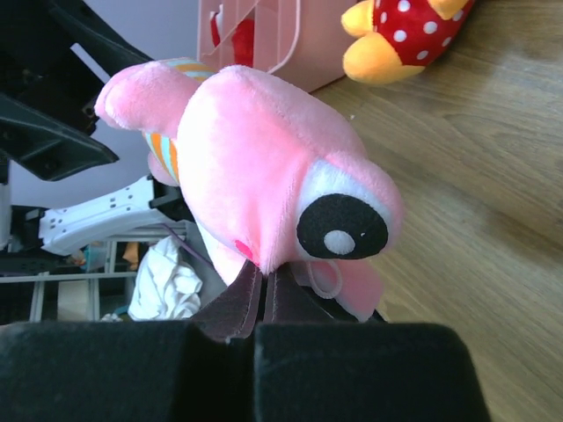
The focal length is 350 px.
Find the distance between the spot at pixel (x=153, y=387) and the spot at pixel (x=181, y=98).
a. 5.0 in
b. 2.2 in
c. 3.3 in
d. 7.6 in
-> a
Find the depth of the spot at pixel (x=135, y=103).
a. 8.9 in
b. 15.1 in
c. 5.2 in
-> c
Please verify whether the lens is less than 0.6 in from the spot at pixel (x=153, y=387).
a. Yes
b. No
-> b
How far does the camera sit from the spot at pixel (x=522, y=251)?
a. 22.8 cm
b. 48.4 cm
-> a
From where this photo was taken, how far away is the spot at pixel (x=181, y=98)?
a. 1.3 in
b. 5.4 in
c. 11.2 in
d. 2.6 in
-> b
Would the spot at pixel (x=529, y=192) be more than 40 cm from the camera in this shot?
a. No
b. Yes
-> a
